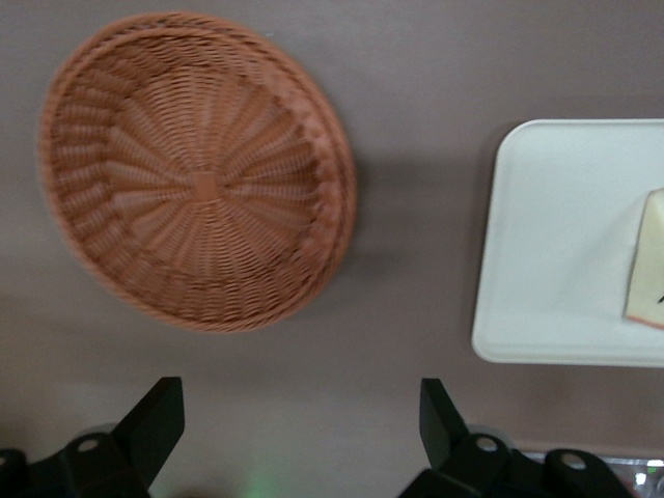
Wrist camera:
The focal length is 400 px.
Does the spot at (49,183) appear deeper in the image than the spot at (417,419)? (yes/no) Answer: no
depth from camera for the spot at (566,450)
Report lengths in cm. Digits only. Answer: 10.0
Which is nearest the camera out of the spot at (342,16) and the spot at (434,473)? Answer: spot at (434,473)
